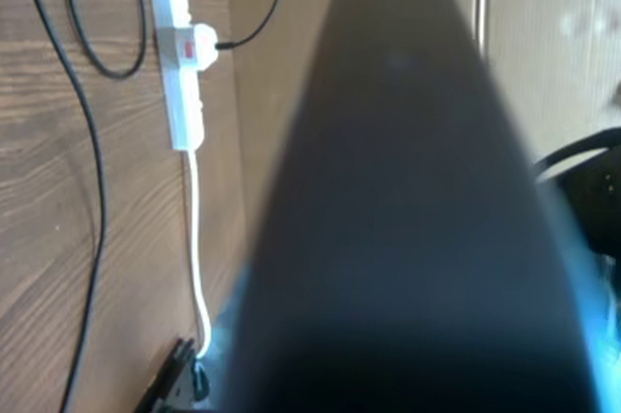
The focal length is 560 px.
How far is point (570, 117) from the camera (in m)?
1.019
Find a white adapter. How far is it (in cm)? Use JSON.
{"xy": [187, 40], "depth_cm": 63.1}
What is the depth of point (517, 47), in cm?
98.7
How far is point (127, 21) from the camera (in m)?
0.564
